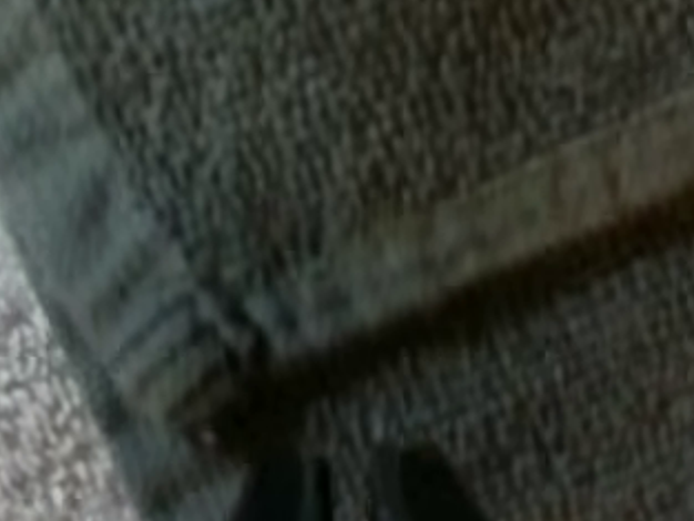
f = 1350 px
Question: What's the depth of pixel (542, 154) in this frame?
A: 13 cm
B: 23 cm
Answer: A: 13 cm

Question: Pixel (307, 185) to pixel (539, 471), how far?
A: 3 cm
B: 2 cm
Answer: A: 3 cm

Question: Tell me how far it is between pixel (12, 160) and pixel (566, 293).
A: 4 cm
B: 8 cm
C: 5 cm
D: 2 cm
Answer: C: 5 cm

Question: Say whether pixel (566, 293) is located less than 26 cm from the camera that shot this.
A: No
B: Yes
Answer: B: Yes

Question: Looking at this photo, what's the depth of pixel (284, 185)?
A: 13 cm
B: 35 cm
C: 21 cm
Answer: A: 13 cm

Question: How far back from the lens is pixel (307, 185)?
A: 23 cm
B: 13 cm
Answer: B: 13 cm

